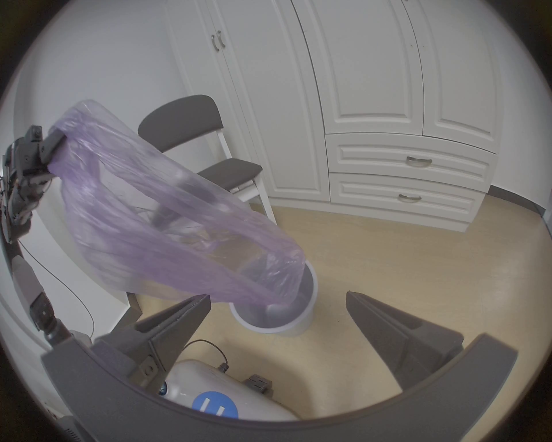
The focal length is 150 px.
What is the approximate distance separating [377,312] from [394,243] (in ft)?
2.365

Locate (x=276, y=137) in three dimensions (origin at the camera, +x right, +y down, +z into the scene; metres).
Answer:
(0.003, -0.422, 0.687)

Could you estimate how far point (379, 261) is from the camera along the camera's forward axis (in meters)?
0.540

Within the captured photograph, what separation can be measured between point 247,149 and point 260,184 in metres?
0.466

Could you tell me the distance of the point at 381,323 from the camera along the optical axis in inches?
2.07

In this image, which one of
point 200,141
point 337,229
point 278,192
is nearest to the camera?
point 337,229

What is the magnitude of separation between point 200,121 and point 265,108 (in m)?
0.310

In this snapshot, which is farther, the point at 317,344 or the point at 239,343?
the point at 239,343

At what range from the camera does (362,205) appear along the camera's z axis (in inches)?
28.02

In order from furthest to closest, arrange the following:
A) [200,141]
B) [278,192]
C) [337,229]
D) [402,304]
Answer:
1. [200,141]
2. [278,192]
3. [337,229]
4. [402,304]

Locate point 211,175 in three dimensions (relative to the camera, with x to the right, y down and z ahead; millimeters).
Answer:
(-243, -171, 519)

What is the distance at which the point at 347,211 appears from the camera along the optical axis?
787 mm

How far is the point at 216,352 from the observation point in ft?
1.376

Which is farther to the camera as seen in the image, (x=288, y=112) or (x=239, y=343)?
(x=288, y=112)

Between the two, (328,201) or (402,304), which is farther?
(328,201)

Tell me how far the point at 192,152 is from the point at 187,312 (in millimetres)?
1284

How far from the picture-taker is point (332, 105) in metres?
0.474

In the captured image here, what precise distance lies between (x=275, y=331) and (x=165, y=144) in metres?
0.799

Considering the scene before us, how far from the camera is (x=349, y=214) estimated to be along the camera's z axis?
2.616 feet

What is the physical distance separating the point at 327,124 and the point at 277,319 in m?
0.789

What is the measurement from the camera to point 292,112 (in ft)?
1.852

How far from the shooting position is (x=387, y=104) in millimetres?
368

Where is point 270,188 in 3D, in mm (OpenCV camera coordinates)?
(-38, -216, 955)
